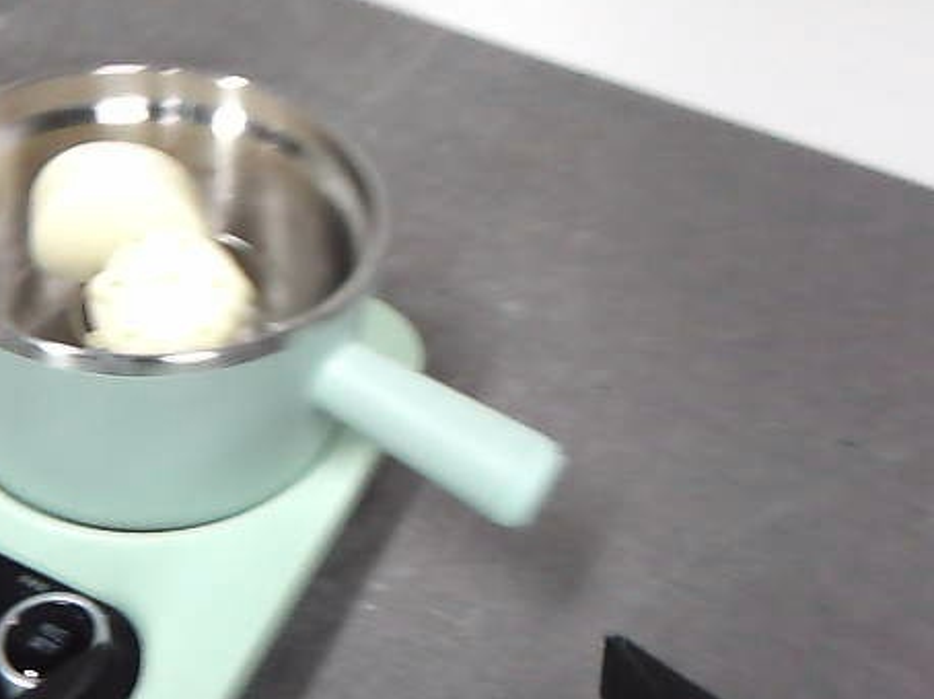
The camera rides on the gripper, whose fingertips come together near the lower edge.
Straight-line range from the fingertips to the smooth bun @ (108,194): 25.8 centimeters.
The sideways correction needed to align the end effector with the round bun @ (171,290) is 6.4 centimeters left.
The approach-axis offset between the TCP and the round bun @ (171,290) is 20.6 centimeters.
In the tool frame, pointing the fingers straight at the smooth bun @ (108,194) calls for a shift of 9.0 centimeters left and 3.7 centimeters up.
